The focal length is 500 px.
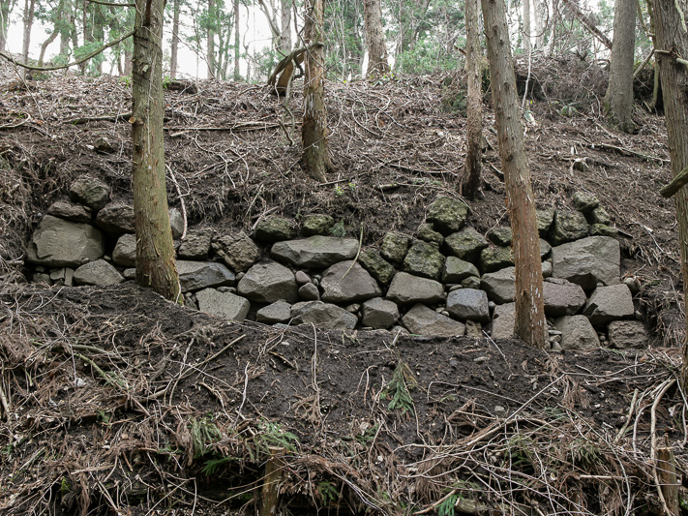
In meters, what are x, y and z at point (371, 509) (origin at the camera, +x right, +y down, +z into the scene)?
(0.15, 1.44, 2.87)

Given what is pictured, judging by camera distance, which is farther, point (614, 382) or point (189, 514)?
point (614, 382)

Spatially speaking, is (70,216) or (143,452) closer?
(143,452)

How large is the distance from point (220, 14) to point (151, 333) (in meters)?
14.1

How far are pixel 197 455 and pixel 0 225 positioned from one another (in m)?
3.17

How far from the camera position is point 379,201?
5444 mm

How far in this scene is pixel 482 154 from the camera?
20.4 ft

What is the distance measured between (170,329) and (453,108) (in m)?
5.38

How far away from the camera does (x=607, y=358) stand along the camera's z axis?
13.3 feet

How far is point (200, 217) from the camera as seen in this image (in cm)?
518

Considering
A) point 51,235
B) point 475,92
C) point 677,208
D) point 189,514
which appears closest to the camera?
point 189,514

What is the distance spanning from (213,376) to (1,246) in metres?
2.54

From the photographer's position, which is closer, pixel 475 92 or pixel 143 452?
pixel 143 452

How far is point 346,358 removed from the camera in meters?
3.90

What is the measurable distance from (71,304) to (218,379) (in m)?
1.45

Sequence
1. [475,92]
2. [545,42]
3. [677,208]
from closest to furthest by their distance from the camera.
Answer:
1. [677,208]
2. [475,92]
3. [545,42]

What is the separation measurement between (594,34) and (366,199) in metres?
5.79

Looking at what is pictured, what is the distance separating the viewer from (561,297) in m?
5.00

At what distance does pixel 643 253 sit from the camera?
17.5 ft

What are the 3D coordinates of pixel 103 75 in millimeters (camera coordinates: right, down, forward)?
(-3606, -2723, 7542)

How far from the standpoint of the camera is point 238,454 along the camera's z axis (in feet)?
9.93

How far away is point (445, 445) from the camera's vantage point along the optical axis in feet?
10.5

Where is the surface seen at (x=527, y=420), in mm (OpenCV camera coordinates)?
(1235, 1092, 3377)
